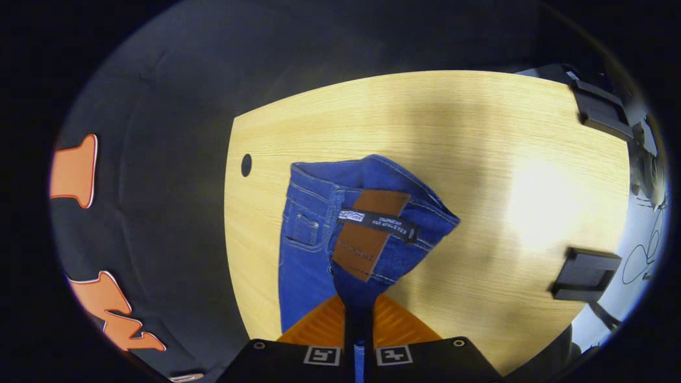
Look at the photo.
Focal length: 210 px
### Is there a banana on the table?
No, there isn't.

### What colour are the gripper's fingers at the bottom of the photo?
The gripper's fingers are orange.

### Which one is closer to the lens, the spot at (382, 235) or the spot at (292, 271), in this image? Answer in a sentence.
Between the spot at (382, 235) and the spot at (292, 271), the lens is nearest to the spot at (382, 235).

### Does the waist at (366, 223) sit beyond the 5.7 cm mark from the camera? Reply YES or NO.
YES

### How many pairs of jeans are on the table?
There is one pair of jeans on the table.

### I want to know how far the spot at (277, 159) is from the camera. Answer in a sentence.
The distance between the lens and the spot at (277, 159) is 33.9 cm.

### For the spot at (369, 147) and the spot at (346, 225), how much farther from the camera is the first? Answer in a sentence.
The distance from the camera to the spot at (369, 147) exceeds that to the spot at (346, 225) by 7.6 cm.

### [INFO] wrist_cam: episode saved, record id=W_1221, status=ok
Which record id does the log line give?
W_1221

